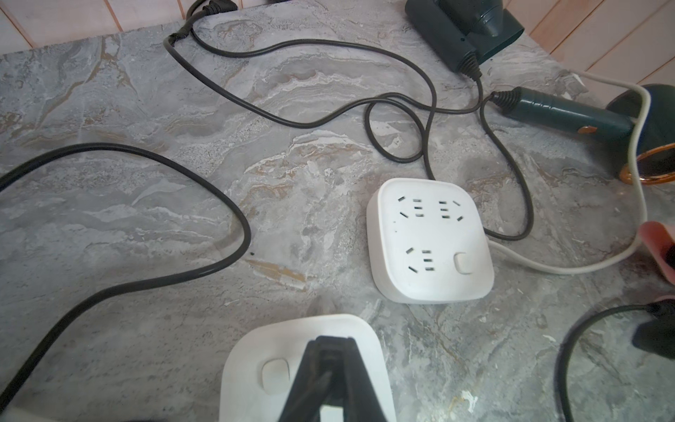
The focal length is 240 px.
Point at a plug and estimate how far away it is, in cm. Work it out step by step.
Location: (427, 242)
Edge pixels: (424, 179), (434, 302)
Span in the image = sqrt((434 - 424)^2 + (302 - 179)^2) = 123 px
Actual span ≈ 9.7 cm
Depth = focal length * actual span / span in the image = 240 * 9.7 / 123 = 18.9 cm
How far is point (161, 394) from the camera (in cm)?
14.2
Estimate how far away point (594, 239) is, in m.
0.272
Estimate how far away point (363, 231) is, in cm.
21.1
